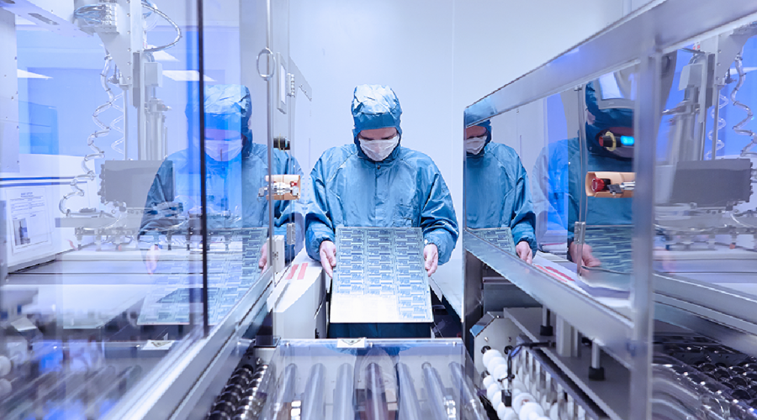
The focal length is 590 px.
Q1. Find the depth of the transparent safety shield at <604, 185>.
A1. 1.63 metres

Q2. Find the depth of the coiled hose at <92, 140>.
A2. 1.85 metres

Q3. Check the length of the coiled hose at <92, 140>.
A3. 0.52 metres

